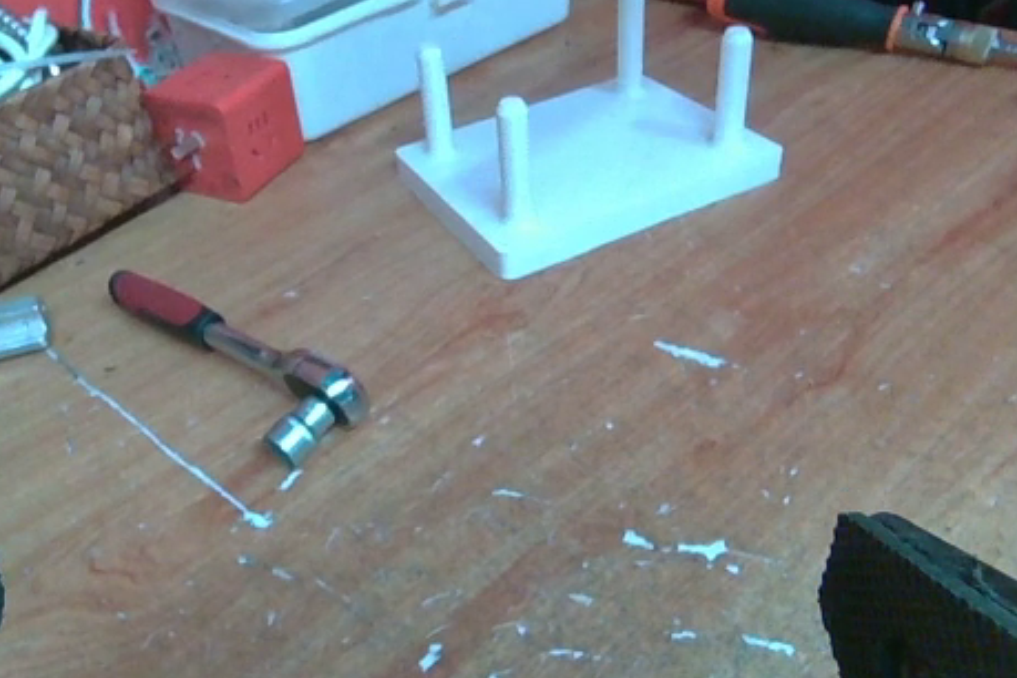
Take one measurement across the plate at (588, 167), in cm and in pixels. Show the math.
Physical span ≈ 17.3 cm
Edge pixels: (409, 185), (751, 74)
Apparent span = √((751 − 409)² + (185 − 74)²) = 360 px
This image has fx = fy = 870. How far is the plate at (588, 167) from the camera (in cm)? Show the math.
Depth = focal length × physical span ÷ apparent span = 870 × 17.3 ÷ 360 = 41.8 cm
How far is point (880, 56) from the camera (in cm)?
52.5
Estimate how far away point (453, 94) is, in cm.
55.2
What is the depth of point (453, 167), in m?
0.445
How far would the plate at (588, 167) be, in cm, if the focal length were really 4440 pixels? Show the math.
Depth = focal length × physical span ÷ apparent span = 4440 × 17.3 ÷ 360 = 213.4 cm
